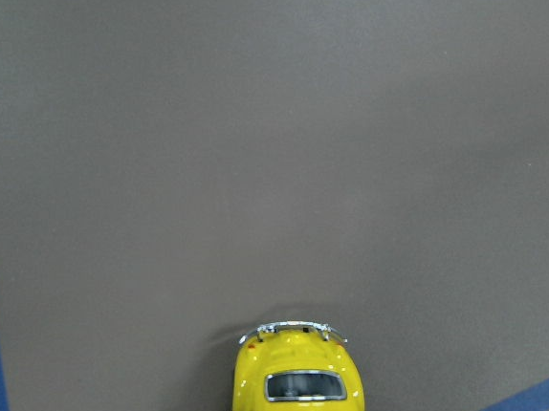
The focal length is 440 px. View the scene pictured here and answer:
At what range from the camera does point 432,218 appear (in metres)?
0.212

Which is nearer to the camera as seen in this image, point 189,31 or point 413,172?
point 413,172

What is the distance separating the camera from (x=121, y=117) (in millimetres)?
217

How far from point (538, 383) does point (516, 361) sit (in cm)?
1.1

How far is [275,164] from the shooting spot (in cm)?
21.5

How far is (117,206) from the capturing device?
19.8cm

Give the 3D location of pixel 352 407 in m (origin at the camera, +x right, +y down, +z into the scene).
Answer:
(0.024, 0.062, 0.135)

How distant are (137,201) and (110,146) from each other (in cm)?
3.2

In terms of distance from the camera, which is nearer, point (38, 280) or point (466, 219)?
point (38, 280)

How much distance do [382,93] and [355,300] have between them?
115mm

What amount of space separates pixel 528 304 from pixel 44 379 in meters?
0.206

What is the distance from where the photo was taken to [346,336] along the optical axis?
186 millimetres

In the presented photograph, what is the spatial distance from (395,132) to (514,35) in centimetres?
11.1

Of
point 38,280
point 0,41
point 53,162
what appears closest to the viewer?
point 38,280

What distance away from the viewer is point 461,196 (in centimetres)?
21.9

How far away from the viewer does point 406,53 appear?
254 mm

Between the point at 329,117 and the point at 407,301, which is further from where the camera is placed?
the point at 329,117

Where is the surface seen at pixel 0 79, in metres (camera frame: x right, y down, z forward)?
(-0.138, -0.064, 0.218)

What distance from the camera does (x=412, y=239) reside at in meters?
0.207

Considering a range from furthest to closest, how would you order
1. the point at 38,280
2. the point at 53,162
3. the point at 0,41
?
the point at 0,41 > the point at 53,162 > the point at 38,280

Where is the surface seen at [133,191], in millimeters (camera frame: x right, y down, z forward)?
(-65, -6, 202)

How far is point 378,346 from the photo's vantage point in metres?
0.186

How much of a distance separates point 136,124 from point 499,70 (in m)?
0.205
